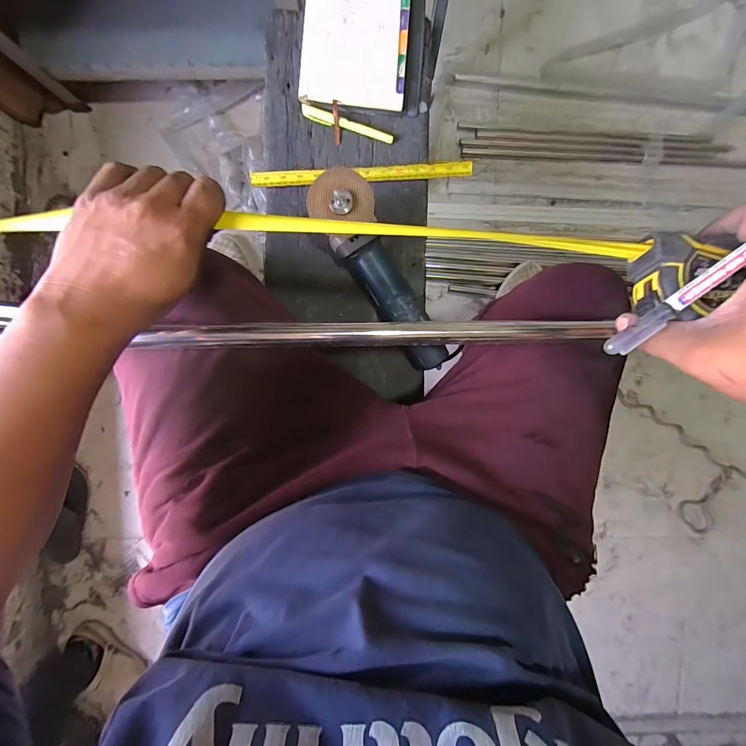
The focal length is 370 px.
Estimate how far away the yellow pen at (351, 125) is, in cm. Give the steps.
Opposite edges: (301, 109), (392, 143)
True size parallel to the image plane: about 14.5 cm
Size in the image = sqrt((392 - 301)^2 + (143 - 109)^2) = 97 px
Depth = focal length * true size / size in the image = 370 * 14.5 / 97 = 55.3 cm
